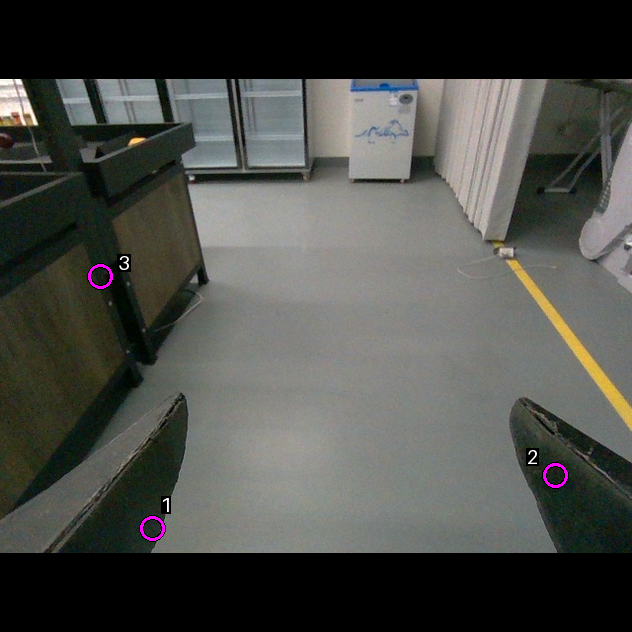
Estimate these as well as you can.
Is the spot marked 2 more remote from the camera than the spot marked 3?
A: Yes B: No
B: No
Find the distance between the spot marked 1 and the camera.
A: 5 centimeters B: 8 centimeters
B: 8 centimeters
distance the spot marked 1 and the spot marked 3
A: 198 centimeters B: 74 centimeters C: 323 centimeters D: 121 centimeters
D: 121 centimeters
